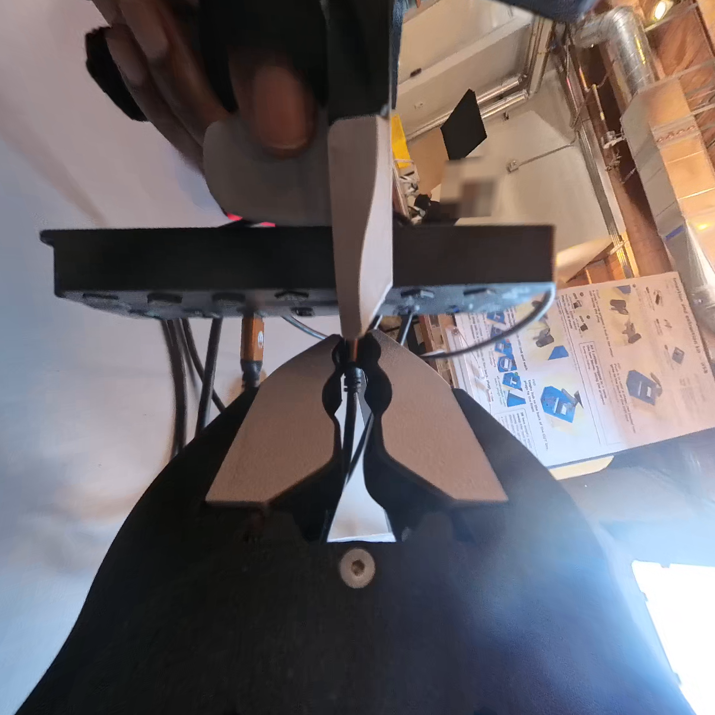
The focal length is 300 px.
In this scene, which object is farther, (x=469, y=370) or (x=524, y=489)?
(x=469, y=370)

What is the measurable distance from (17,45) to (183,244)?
0.18m

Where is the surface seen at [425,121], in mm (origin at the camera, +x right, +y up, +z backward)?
(1084, 3735, -4757)

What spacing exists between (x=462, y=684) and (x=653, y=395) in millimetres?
678

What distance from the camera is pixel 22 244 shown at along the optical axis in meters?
0.14

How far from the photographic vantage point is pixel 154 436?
0.563 feet

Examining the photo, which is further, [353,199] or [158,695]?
[353,199]

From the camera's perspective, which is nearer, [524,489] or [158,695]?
[158,695]

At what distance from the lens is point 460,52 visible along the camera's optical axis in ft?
12.79

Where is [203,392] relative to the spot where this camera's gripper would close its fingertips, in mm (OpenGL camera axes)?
(-103, -32, -57)

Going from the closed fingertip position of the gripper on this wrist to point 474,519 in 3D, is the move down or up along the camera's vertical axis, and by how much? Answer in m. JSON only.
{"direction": "down", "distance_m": 0.041}

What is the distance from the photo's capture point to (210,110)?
0.11m

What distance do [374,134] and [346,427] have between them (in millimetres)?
99

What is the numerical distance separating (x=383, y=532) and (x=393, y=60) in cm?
49.4

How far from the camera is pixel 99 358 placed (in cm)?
15.6

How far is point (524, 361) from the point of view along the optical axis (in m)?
0.50

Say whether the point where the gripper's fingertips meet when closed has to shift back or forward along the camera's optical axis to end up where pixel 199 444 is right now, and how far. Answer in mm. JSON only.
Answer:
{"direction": "back", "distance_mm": 68}

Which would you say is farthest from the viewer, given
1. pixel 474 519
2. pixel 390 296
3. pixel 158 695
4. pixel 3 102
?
pixel 3 102

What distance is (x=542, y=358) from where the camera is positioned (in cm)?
50.5

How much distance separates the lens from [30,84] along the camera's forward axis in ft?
0.51

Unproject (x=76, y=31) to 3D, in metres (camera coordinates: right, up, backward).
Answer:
(-0.174, 0.201, -0.185)

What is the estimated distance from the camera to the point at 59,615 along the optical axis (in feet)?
0.40

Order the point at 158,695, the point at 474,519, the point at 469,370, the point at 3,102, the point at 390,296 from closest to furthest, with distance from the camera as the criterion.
1. the point at 158,695
2. the point at 474,519
3. the point at 390,296
4. the point at 3,102
5. the point at 469,370

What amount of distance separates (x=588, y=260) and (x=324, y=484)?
6.30 m

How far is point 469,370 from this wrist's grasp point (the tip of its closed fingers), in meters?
0.40

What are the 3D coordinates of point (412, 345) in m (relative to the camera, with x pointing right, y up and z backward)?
(0.321, 0.073, -1.752)

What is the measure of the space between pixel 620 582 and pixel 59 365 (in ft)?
2.72
